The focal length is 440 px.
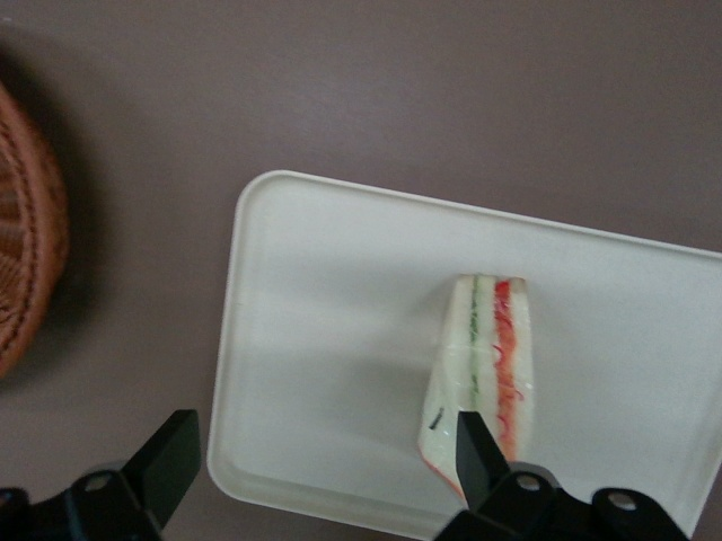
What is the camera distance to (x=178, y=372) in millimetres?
345

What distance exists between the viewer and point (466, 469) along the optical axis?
13.2cm

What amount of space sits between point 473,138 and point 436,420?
19.0 cm

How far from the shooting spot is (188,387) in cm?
34.7

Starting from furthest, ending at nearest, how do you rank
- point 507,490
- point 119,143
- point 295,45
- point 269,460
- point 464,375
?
point 269,460 > point 119,143 > point 295,45 > point 464,375 > point 507,490

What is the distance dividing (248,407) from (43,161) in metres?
0.219

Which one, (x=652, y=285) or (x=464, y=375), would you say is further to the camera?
(x=652, y=285)

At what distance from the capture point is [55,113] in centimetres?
31.2

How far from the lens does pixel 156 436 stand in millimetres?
127

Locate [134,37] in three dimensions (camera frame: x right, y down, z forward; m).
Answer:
(-0.157, -0.164, 0.298)

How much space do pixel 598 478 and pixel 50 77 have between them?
0.499 m

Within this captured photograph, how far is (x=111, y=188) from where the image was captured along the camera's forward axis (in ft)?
1.048

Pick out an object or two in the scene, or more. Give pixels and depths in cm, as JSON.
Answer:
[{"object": "sandwich", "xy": [487, 362], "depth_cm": 26.9}, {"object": "tray", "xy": [316, 338], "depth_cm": 32.9}]

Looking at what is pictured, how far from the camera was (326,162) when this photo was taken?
1.000 feet

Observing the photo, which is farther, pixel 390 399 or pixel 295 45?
pixel 390 399

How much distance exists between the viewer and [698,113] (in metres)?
0.280

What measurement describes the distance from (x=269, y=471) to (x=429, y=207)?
0.807 feet

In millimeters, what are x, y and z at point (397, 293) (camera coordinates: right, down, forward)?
(24, 13, 318)
